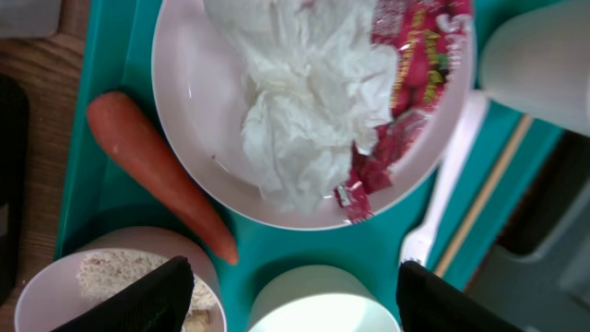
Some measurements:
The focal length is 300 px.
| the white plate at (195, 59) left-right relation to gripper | left |
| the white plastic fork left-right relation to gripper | right |
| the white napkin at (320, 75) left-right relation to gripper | right |
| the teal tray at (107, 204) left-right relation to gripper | left |
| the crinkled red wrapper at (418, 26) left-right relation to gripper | right |
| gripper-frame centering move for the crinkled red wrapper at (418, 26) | 5.8 cm to the right / 7.0 cm up |
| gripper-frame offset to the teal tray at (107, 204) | 12.7 cm to the left / 3.9 cm down / 10.0 cm forward |
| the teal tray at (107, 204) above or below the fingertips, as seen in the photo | above |
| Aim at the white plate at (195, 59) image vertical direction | up |
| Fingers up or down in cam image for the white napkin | up |
